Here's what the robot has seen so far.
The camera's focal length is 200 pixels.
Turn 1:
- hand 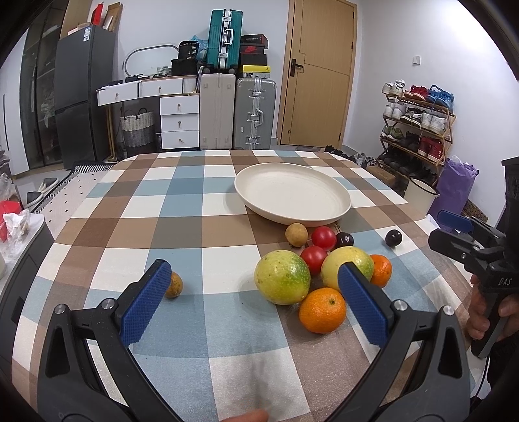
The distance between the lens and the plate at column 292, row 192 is 0.42 m.
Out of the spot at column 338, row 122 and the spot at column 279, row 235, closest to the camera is the spot at column 279, row 235.
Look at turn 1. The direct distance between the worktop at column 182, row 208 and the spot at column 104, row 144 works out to 2.15 m.
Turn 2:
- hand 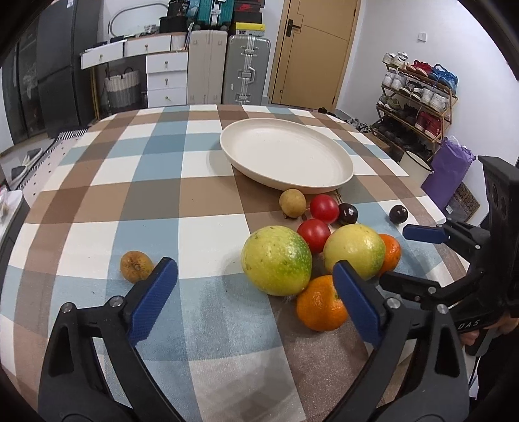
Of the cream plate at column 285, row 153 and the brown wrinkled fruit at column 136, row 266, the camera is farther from the cream plate.
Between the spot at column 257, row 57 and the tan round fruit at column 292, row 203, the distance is 1.74 m.
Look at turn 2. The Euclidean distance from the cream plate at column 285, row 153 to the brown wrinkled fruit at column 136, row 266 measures 0.31 m.
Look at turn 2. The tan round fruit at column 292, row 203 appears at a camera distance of 0.22 m.
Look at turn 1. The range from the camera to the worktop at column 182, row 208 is 0.34 m.
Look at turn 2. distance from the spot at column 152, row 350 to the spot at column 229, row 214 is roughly 0.17 m
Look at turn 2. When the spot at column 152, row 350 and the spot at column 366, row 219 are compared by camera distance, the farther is the spot at column 366, row 219.
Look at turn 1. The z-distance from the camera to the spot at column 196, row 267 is 0.23 m.
